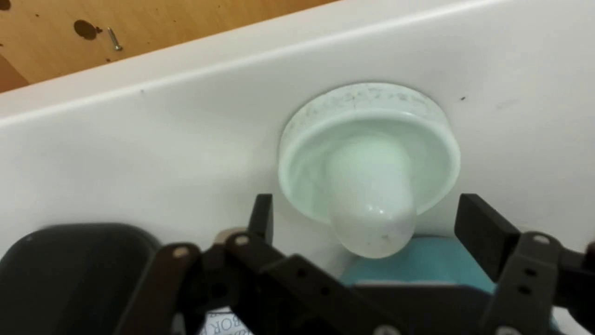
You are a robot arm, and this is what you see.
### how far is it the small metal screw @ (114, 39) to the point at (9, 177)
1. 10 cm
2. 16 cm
2

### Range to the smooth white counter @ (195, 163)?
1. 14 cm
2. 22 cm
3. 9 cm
2

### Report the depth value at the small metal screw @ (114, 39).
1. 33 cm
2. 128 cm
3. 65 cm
1

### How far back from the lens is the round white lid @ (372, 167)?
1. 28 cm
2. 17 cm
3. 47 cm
2

